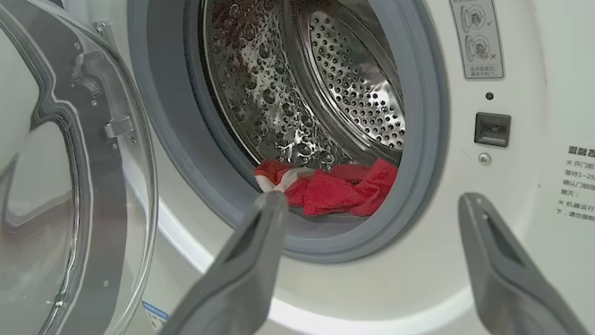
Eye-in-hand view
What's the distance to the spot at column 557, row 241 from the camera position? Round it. 24cm
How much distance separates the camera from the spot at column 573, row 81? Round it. 20cm
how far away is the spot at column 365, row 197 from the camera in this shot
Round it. 42cm
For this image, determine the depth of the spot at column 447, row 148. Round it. 28cm
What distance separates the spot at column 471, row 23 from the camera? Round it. 24cm
